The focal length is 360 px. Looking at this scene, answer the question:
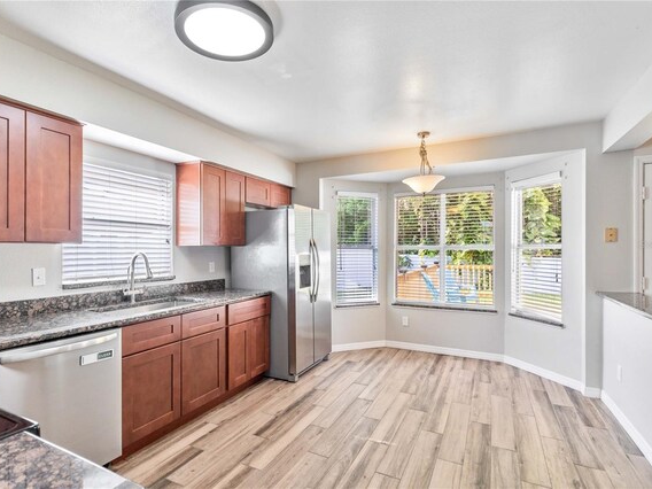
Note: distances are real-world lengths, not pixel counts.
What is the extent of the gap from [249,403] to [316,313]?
125cm

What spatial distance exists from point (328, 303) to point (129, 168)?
258 cm

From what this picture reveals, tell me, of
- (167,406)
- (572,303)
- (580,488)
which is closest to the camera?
(580,488)

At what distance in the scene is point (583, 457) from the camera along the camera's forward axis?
2.44 meters

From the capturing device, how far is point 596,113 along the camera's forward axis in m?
3.19

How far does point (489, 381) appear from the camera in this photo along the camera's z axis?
3756 mm

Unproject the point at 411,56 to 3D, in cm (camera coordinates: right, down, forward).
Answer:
(52, -114, 223)

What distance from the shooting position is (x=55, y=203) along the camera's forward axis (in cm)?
220

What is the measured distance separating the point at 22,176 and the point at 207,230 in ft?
4.98

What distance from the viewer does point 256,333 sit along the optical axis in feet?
11.9

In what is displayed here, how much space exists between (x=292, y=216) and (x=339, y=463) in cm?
223

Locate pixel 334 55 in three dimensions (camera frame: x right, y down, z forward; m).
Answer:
(0.05, -1.14, 2.20)

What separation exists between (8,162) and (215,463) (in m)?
2.16

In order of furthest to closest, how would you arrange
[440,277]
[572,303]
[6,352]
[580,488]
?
[440,277]
[572,303]
[580,488]
[6,352]

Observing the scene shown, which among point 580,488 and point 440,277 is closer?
point 580,488

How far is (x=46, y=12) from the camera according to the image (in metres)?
1.75

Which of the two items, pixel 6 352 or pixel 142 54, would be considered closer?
pixel 6 352

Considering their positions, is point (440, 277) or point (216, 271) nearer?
point (216, 271)

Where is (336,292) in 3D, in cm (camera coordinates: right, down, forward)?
(14, 63, 483)

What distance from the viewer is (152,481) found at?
2089 millimetres

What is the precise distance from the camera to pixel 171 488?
204 cm

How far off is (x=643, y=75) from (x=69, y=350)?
394 cm

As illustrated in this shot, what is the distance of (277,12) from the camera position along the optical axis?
5.86 feet
